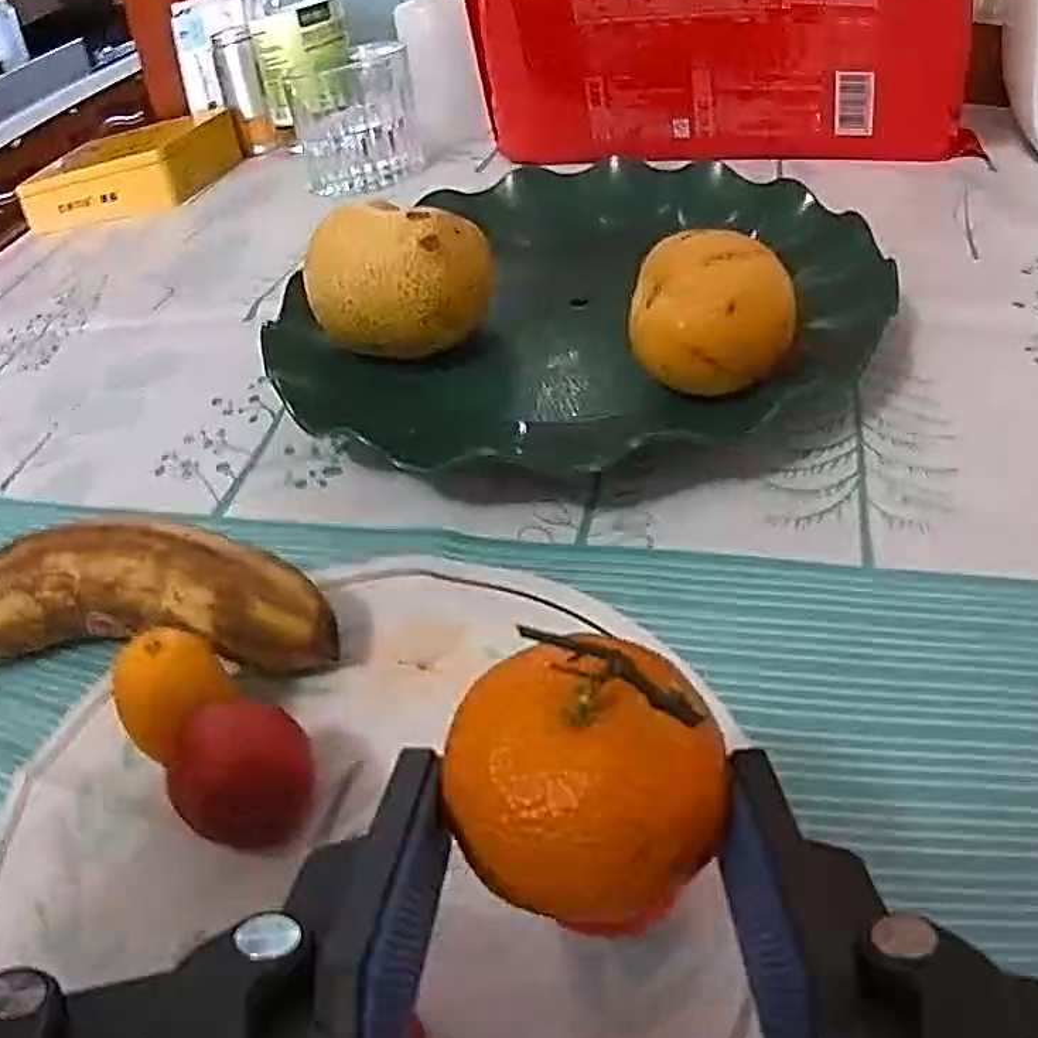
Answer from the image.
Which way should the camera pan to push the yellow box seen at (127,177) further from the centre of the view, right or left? right
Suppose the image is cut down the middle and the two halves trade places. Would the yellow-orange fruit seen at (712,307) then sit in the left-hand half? yes
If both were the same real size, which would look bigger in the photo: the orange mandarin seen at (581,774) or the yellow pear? the orange mandarin
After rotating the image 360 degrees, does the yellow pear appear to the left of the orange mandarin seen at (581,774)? yes
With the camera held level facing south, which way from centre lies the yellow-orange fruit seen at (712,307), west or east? west
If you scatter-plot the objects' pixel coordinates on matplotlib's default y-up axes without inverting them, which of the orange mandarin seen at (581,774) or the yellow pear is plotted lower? the yellow pear
